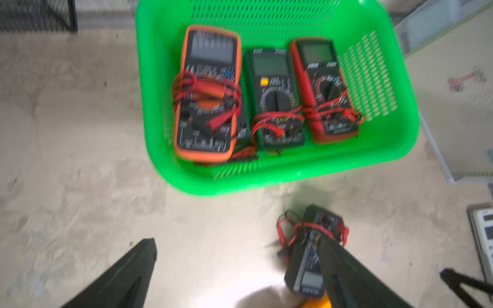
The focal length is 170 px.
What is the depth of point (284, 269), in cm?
27.3
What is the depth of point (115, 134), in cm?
26.0
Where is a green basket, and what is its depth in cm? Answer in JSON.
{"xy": [267, 22], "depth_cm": 28.1}
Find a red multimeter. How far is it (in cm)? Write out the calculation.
Location: (332, 117)
Opposite edges: (306, 37), (343, 140)
Span in the image = √((343 - 306)² + (140 - 37)²) = 109 px
Actual span ≈ 18.5 cm
Distance = focal length × actual span / span in the image = 170 × 18.5 / 109 = 28.9 cm
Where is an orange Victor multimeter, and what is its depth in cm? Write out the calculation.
Location: (206, 88)
Opposite edges: (206, 162), (207, 26)
Span in the image = √((207 - 206)² + (162 - 26)²) = 136 px
Actual span ≈ 16.8 cm
Distance = focal length × actual span / span in the image = 170 × 16.8 / 136 = 21.0 cm
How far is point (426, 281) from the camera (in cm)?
31.7
